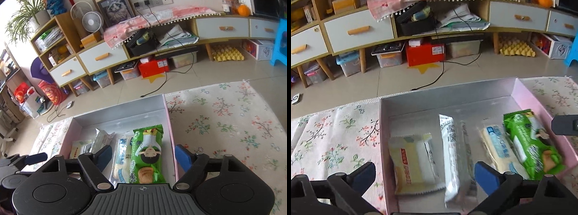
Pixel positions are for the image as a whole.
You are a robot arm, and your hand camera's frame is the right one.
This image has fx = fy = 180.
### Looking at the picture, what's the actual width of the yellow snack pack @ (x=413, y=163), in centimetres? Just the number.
5.1

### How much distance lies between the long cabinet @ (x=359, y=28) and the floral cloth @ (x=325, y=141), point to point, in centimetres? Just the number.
75.1

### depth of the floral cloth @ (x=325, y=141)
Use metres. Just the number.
0.278

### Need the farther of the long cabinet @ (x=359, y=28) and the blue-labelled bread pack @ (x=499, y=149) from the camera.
long cabinet

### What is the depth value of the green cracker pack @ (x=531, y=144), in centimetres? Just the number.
19.8

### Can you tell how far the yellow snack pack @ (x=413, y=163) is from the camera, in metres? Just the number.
0.224

